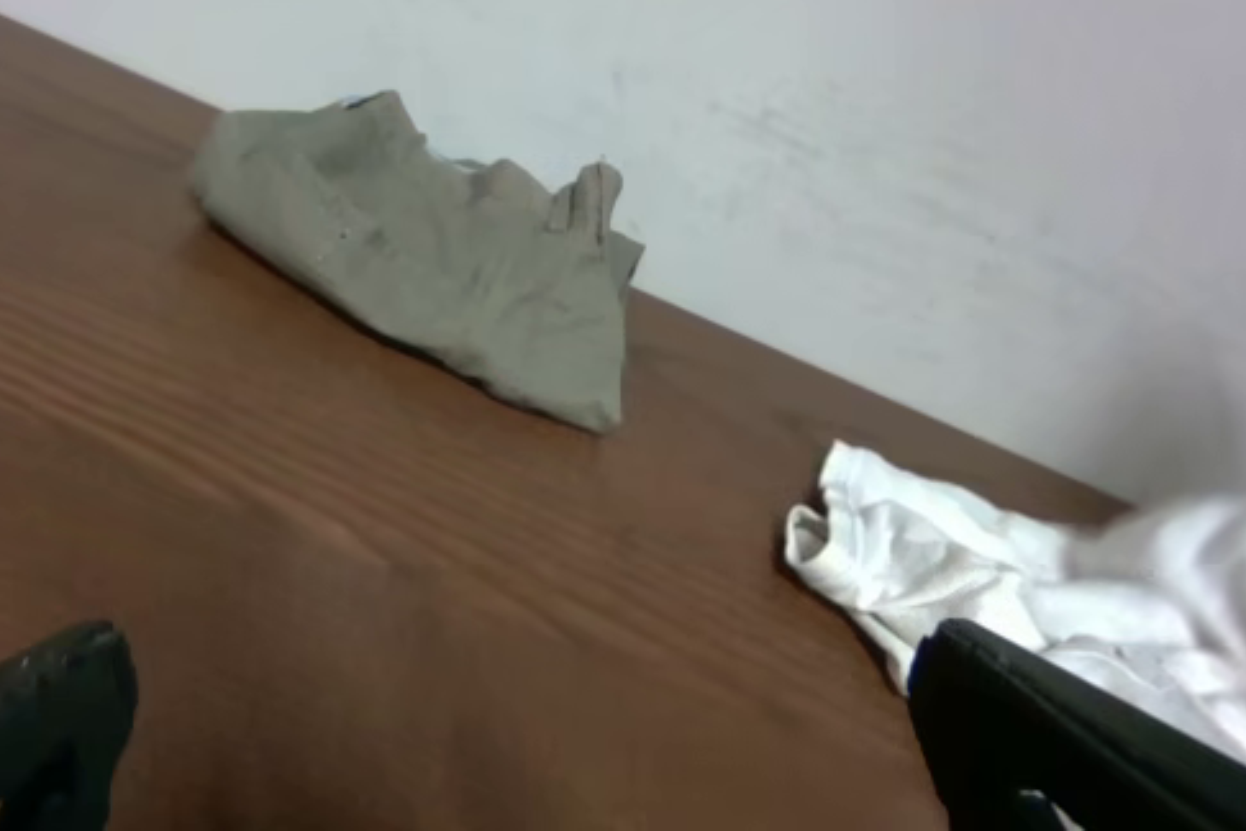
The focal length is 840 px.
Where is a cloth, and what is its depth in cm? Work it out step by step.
Position in the image: (475, 262)
Endpoints: (196, 161), (621, 305)
Apparent span = √((621 - 196)² + (305 - 161)²) = 449 px
True span ≈ 24.9 cm
Depth = focal length × true span / apparent span = 840 × 24.9 / 449 = 46.6 cm
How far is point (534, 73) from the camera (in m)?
0.569
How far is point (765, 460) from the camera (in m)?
0.500
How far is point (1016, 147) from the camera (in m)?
0.545
